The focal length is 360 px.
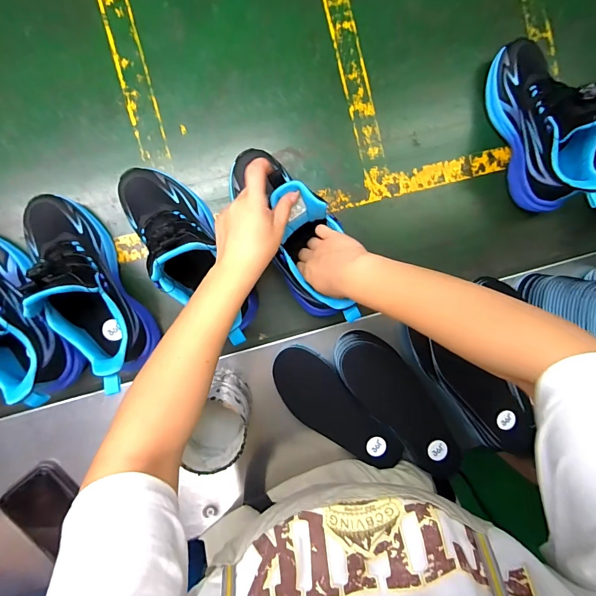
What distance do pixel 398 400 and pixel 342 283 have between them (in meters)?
0.231

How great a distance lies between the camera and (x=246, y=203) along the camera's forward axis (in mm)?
349

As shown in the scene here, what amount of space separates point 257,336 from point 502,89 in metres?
0.493

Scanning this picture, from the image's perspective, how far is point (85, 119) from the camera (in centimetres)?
47.6

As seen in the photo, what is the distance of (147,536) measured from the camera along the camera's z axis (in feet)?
0.772

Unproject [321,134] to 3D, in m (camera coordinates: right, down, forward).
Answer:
(0.034, -0.235, 0.518)

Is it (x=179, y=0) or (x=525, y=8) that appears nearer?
(x=179, y=0)

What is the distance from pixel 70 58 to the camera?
47.3 cm

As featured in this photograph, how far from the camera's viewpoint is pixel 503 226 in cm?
55.9

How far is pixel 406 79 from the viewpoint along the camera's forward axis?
52.6cm

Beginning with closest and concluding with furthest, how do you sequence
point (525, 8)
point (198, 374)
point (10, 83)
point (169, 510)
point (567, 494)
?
point (567, 494) < point (169, 510) < point (198, 374) < point (10, 83) < point (525, 8)

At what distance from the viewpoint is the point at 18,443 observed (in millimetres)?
483

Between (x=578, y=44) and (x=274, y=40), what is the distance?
0.469 metres

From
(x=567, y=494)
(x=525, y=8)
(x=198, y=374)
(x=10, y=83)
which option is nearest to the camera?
(x=567, y=494)

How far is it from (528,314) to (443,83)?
0.431 meters

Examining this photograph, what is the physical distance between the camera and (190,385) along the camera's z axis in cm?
30.7

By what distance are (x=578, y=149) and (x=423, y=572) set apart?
0.545 meters

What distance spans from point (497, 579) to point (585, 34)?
74.0 centimetres

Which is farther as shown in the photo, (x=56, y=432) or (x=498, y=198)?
(x=498, y=198)

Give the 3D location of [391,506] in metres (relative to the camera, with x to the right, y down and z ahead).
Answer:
(0.070, 0.155, 0.269)

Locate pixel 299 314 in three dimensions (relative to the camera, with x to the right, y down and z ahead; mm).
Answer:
(3, 25, 532)

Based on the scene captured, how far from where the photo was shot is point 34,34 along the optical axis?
46.5 centimetres

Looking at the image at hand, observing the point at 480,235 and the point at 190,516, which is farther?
the point at 480,235
